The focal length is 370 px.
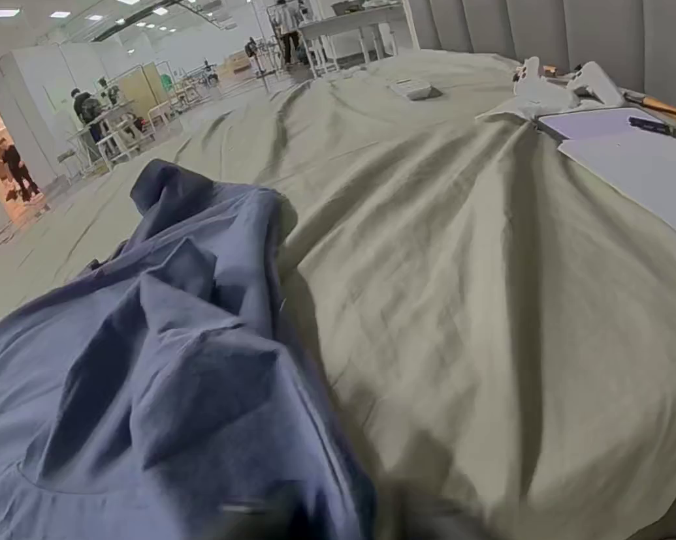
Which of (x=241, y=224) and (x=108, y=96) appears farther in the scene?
(x=108, y=96)

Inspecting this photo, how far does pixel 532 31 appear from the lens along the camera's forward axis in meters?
0.55

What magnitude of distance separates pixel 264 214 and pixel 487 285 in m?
0.16

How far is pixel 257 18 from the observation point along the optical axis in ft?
19.46

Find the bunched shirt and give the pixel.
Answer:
[130, 423]

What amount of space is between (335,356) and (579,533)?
0.14 metres

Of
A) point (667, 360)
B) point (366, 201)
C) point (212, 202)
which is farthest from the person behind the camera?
point (212, 202)

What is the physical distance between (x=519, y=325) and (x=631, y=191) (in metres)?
0.17

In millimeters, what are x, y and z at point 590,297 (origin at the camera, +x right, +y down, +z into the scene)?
(129, 10, 161)

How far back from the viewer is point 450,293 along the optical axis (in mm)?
190

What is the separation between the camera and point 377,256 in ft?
0.77

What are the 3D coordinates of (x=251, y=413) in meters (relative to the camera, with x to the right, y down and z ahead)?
(-0.033, 0.053, 0.128)

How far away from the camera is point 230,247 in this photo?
0.24 meters

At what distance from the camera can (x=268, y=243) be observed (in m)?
0.24

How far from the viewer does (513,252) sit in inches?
7.64

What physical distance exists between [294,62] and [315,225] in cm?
739.5

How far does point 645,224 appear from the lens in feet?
0.63
